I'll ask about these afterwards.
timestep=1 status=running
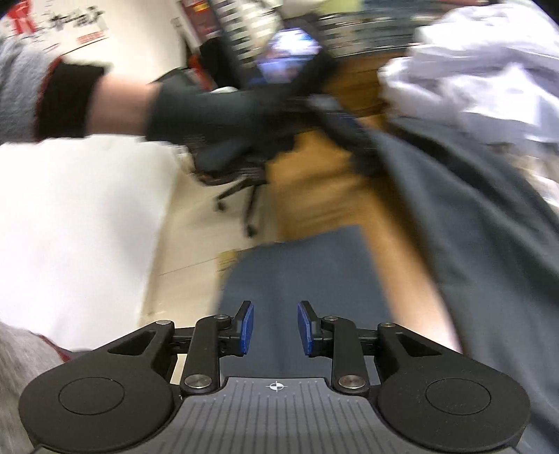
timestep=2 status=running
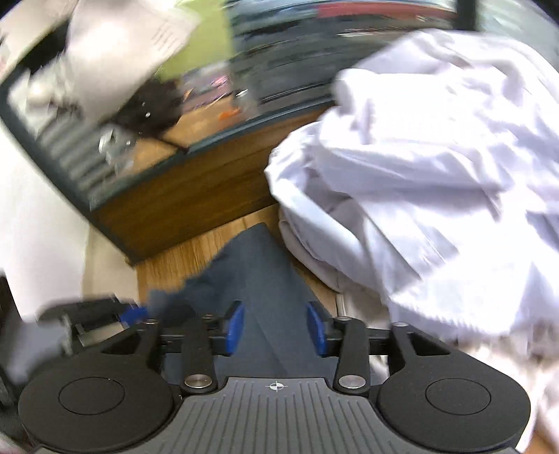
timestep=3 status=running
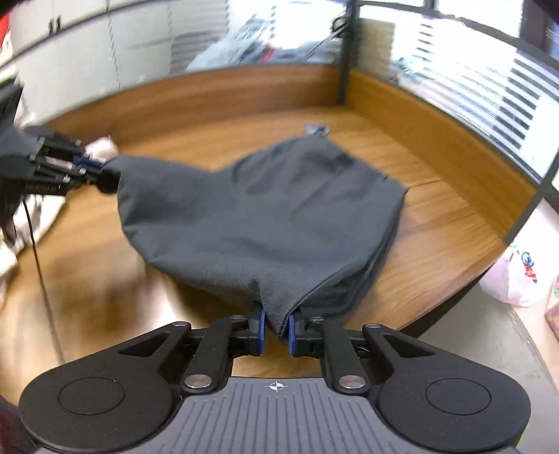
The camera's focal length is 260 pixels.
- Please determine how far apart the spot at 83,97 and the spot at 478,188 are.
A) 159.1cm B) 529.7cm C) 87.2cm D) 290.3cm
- C
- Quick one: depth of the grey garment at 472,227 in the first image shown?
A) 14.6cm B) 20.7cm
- B
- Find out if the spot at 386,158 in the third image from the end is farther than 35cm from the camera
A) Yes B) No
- B
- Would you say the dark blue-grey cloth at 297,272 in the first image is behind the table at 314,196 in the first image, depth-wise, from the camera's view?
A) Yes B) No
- B
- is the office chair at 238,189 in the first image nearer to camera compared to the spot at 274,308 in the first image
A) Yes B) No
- B
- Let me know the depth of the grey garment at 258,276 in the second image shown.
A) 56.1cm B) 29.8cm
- B
